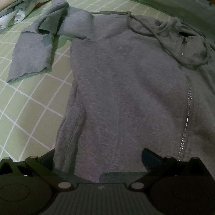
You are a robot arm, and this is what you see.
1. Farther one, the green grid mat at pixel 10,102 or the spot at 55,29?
The spot at 55,29
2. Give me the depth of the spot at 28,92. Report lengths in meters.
0.170 meters
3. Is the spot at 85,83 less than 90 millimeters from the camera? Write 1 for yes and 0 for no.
0
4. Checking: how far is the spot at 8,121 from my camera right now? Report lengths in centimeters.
15.4 centimeters
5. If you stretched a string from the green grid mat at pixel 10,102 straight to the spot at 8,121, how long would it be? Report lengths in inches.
1.3 inches
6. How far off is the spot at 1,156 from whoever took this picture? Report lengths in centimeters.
13.4 centimeters
